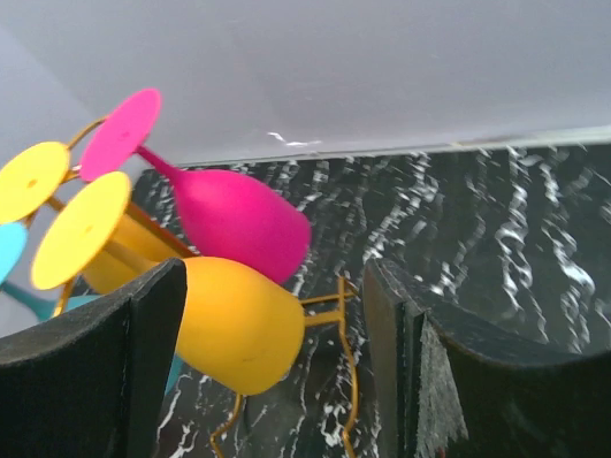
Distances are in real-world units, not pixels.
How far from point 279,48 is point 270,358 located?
445 millimetres

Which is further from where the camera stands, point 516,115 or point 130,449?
point 516,115

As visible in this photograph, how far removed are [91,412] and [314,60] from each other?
23.21 inches

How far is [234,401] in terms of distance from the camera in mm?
540

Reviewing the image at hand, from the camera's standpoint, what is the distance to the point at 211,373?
12.13 inches

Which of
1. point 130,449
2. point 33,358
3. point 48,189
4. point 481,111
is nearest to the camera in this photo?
point 33,358

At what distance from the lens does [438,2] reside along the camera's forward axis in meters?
0.483

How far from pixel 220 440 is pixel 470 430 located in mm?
517

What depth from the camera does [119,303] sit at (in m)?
0.098

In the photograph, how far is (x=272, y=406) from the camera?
516mm

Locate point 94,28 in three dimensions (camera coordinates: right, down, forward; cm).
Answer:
(-32.4, -31.0, 67.8)

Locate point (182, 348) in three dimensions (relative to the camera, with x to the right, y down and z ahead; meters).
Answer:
(-0.078, 0.076, 0.289)

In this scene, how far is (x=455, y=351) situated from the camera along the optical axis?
0.071 meters

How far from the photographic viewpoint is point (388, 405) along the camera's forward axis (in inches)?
4.35

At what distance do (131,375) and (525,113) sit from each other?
58.6 cm

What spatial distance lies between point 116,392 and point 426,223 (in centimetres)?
51.4

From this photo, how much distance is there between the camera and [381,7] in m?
0.510

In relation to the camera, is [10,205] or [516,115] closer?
[10,205]

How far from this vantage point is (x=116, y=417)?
0.280 feet

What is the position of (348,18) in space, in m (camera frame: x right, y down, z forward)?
(0.051, -0.253, 0.536)

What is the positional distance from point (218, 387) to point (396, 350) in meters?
0.506

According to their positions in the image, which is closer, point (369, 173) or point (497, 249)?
point (497, 249)

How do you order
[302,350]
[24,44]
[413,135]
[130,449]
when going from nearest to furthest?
[130,449] < [302,350] < [413,135] < [24,44]
